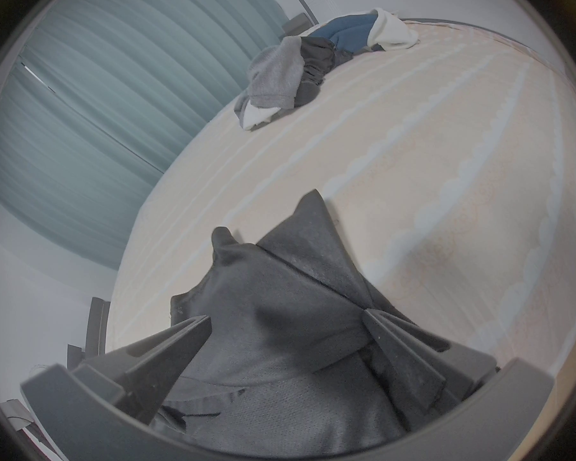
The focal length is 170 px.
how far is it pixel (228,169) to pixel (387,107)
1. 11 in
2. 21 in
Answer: 1
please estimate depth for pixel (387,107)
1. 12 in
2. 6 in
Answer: 2
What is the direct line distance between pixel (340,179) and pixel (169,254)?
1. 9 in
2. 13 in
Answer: 2
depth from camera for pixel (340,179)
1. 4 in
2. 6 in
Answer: 2
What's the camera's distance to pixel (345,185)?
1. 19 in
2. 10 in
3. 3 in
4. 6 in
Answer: 4
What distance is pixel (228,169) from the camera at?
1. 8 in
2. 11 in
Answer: 2
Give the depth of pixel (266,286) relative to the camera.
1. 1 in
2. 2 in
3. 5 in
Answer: 3
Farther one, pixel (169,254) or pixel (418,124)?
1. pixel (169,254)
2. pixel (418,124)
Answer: 1
